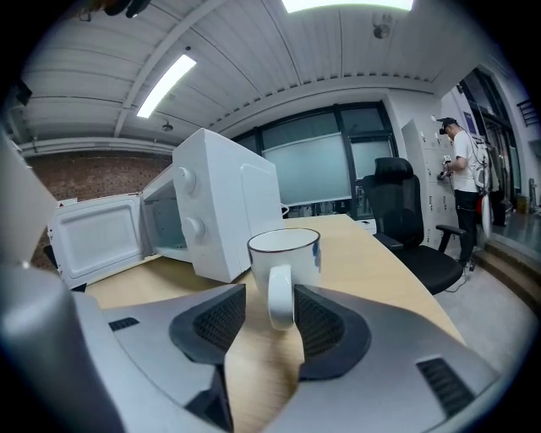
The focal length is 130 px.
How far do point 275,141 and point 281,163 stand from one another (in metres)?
0.523

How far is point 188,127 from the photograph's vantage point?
2.194 metres

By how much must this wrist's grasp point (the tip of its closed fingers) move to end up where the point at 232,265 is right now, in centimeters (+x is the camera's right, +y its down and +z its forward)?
(-5.2, 1.9, 9.2)

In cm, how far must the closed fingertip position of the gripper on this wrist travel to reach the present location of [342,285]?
13.3

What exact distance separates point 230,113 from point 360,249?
315.8cm

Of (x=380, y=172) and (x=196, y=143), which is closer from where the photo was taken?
(x=196, y=143)

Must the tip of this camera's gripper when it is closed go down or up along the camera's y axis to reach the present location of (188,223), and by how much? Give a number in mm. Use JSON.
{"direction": "up", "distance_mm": 50}

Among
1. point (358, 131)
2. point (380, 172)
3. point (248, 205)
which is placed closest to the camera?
point (248, 205)

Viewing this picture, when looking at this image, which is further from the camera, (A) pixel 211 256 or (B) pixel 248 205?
(B) pixel 248 205

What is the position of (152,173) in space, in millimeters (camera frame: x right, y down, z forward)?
(-2584, -1060, 2176)

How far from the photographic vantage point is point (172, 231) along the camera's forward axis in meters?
0.468

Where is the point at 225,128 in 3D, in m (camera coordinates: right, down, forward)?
(-0.939, -2.001, 2.322)

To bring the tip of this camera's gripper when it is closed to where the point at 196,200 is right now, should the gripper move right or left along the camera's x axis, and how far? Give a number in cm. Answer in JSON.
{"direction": "left", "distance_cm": 10.2}

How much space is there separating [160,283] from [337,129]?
301.9 centimetres

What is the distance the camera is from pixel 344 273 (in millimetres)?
188

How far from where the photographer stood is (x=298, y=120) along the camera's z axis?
2198 mm

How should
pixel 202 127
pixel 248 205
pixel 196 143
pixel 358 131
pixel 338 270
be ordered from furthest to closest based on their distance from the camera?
pixel 202 127, pixel 358 131, pixel 248 205, pixel 338 270, pixel 196 143

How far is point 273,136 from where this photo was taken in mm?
2469

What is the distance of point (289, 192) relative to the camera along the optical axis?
2.562m

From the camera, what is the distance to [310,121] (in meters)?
2.125

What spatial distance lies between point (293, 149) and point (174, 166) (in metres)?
2.645

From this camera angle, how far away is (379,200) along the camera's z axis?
775 millimetres

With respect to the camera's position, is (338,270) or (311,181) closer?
(338,270)

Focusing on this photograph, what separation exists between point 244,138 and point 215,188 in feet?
10.464

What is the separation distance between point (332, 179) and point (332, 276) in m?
2.464

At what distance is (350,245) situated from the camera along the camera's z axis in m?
0.291

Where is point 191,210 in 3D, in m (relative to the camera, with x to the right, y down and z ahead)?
(-0.122, -0.018, 0.184)
